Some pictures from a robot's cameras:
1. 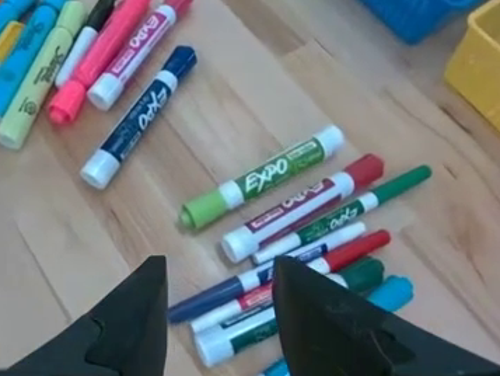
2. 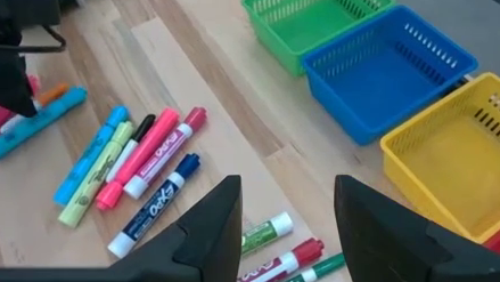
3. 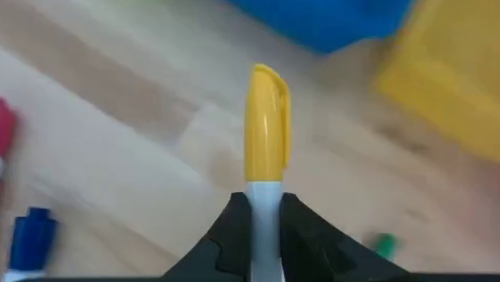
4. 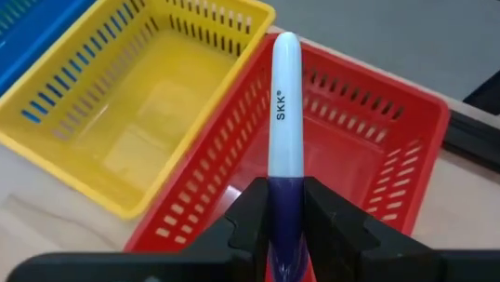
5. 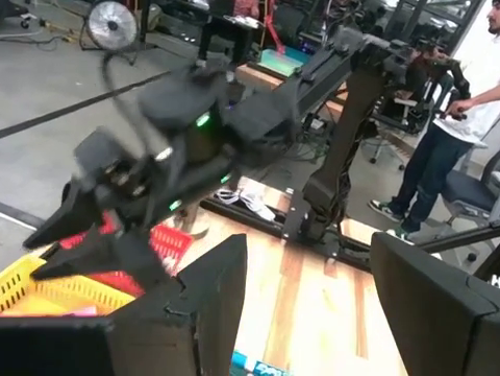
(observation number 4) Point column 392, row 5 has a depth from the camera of 137.3 cm.
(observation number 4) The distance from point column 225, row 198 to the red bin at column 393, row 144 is 11.8 cm.
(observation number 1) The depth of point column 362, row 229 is 30.1 cm.
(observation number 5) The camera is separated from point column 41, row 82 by 288.2 cm.
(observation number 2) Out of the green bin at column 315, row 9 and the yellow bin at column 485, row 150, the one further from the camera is the green bin.
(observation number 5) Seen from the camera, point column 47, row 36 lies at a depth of 375.3 cm.
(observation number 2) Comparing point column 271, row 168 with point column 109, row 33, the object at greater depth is point column 109, row 33.
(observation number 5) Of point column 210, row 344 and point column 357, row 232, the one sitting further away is point column 357, row 232.
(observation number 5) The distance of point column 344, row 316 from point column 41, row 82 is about 314.3 cm.
